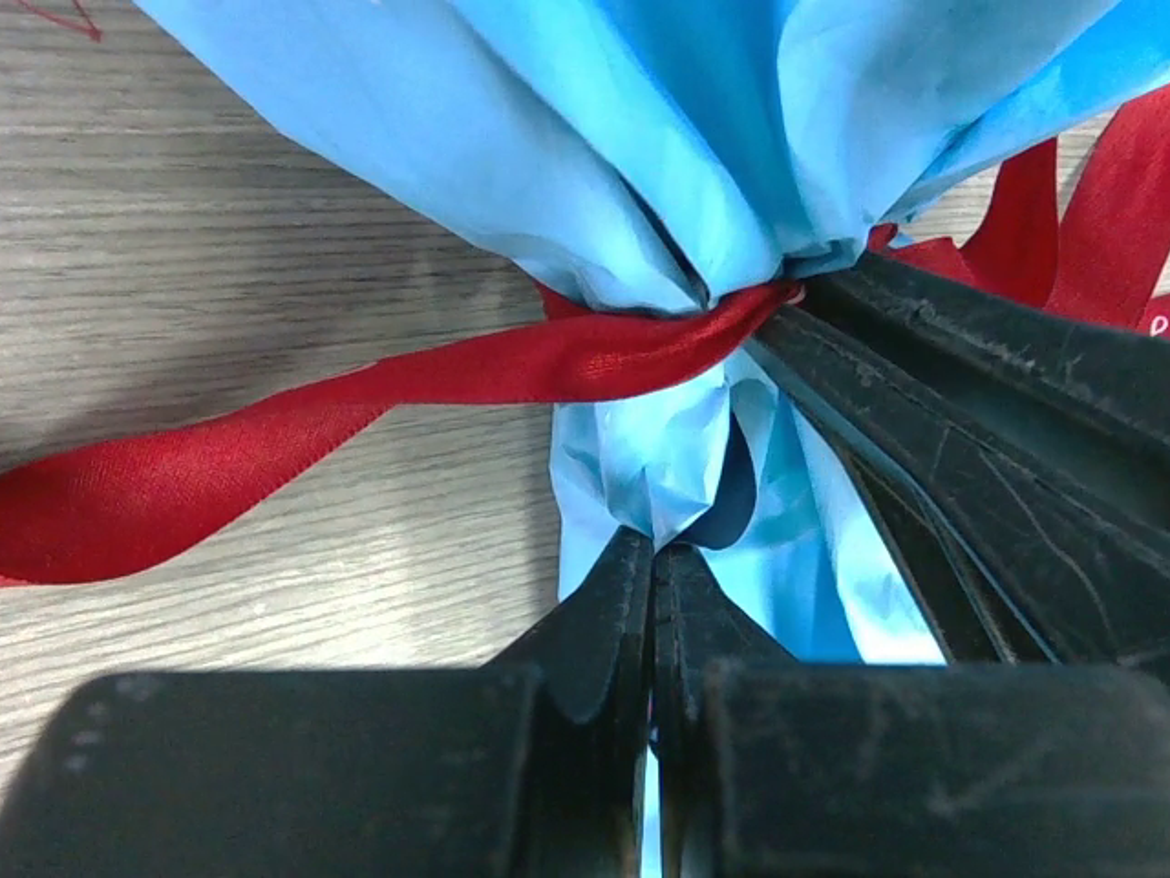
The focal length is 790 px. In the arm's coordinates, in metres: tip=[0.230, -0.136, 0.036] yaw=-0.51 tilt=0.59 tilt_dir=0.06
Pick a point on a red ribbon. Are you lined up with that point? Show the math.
Red ribbon: pixel (106, 507)
Where the gripper would land: (589, 472)
Offset right in the picture ≈ -0.081 m
Offset up in the picture ≈ 0.024 m, ignoring height (the point only appears below the landing spot because of the viewpoint)
Picture right, in the arm's axes = (cos(yaw), sin(yaw)) = (cos(-0.51), sin(-0.51)) = (0.873, -0.488)
Picture up, in the arm's axes = (-sin(yaw), cos(yaw)) = (0.488, 0.873)
Move = offset right × picture right + offset up × picture up = -0.081 × (0.873, -0.488) + 0.024 × (0.488, 0.873) = (-0.059, 0.060) m
Goal = tip + move = (0.230, -0.136) + (-0.059, 0.060) = (0.171, -0.076) m
Distance to move = √((-0.059)² + 0.060²) = 0.084 m
Lined up (within 0.02 m)? 0.084 ≥ 0.02, so no
